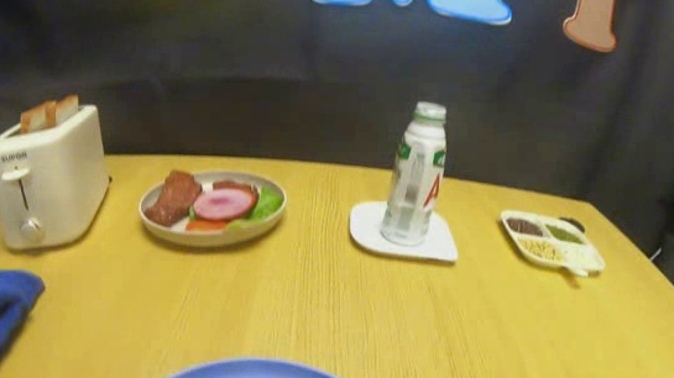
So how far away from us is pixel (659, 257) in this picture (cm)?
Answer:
67.5 centimetres.
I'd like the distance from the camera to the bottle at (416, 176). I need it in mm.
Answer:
474 millimetres.
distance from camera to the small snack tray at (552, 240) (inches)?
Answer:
21.3 inches.
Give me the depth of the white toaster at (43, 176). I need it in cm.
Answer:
40.1 centimetres.
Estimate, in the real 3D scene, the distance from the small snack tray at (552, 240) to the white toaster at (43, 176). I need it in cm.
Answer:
69.2 centimetres.
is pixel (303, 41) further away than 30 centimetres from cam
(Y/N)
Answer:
Y.
